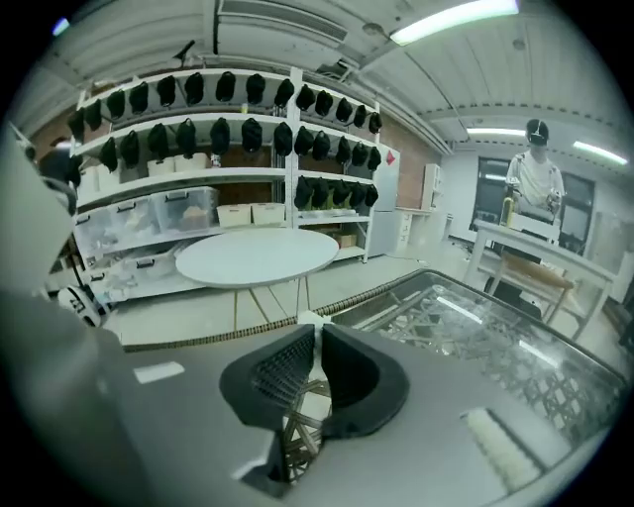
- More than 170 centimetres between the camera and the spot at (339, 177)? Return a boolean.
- false
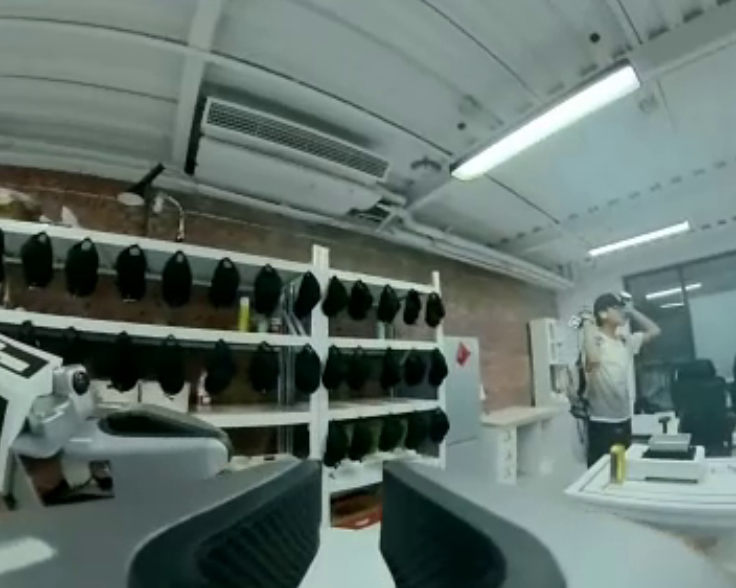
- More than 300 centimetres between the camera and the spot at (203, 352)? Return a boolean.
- false
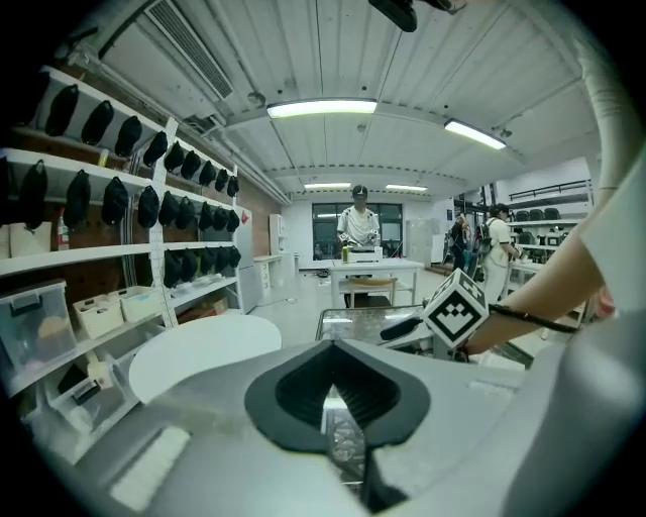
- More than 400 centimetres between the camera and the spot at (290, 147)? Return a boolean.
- false
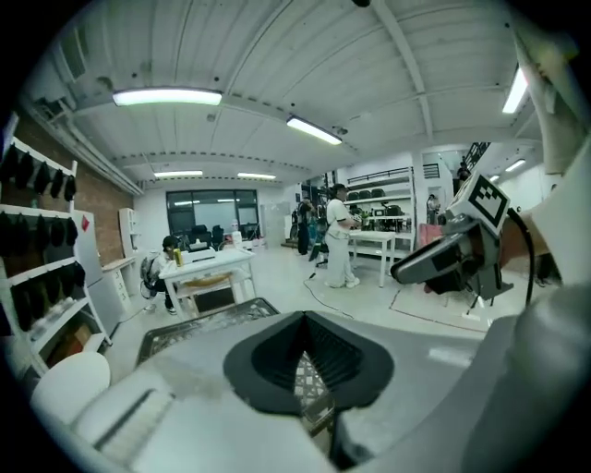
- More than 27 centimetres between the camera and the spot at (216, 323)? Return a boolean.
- true
